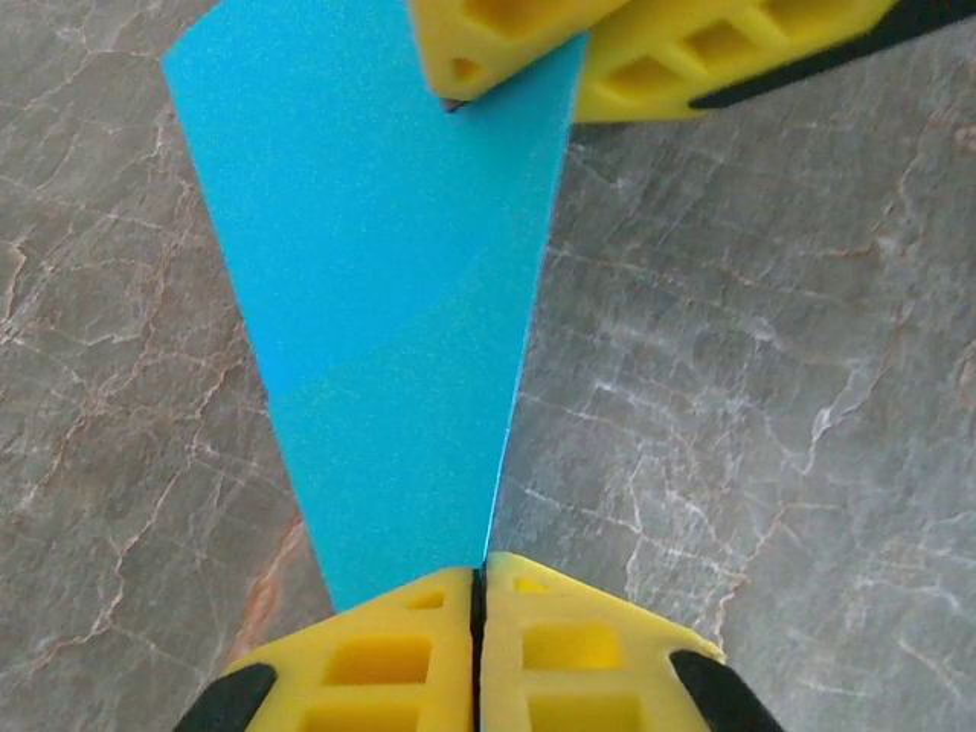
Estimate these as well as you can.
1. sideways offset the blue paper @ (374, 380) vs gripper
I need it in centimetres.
Left: 2.4 centimetres
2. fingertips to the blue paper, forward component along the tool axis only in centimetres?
4.1 centimetres
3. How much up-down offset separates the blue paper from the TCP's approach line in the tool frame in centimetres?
Up: 1.6 centimetres
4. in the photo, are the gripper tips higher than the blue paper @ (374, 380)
No
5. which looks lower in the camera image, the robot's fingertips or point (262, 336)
The robot's fingertips
